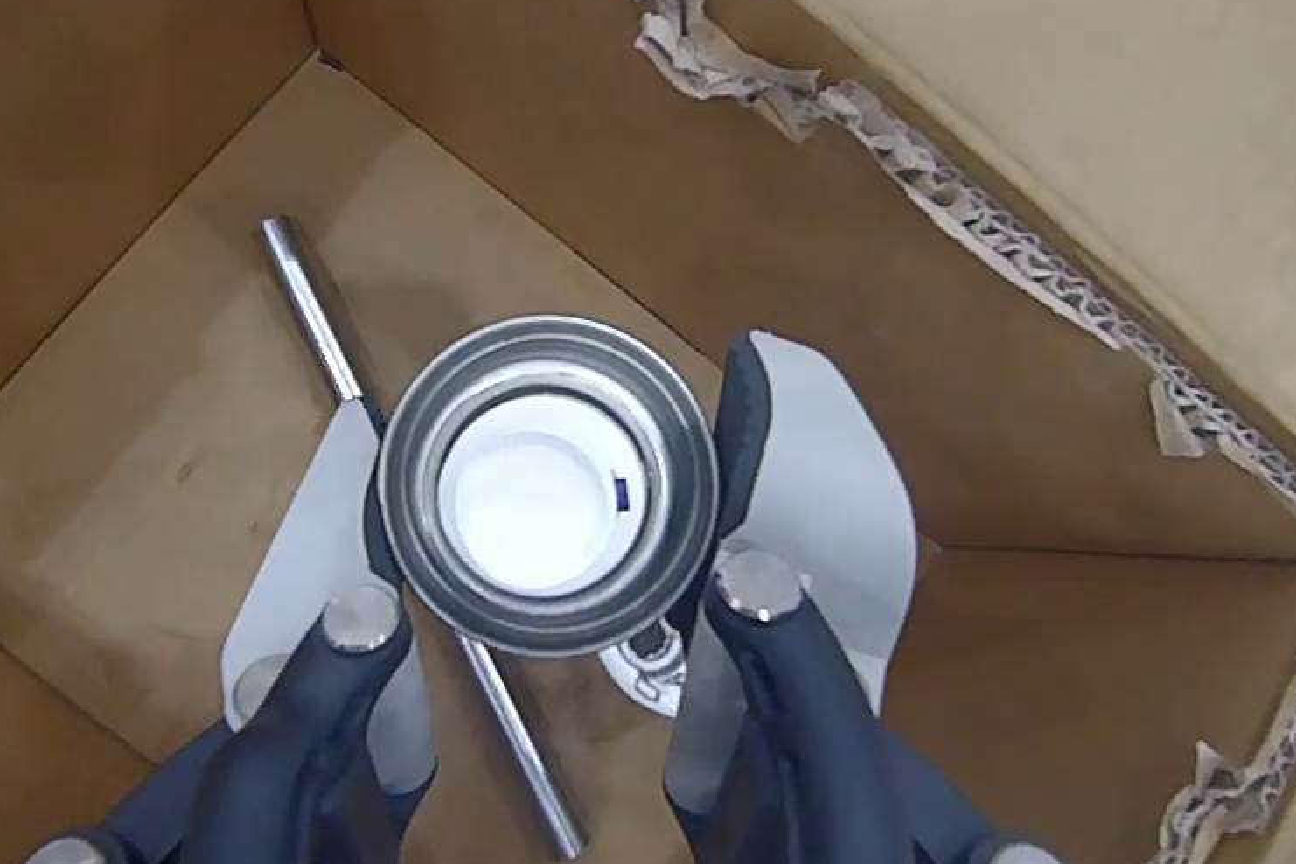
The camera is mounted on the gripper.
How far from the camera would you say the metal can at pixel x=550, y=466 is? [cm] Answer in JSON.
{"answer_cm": 11.1}
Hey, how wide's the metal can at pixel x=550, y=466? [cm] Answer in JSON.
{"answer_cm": 4.4}
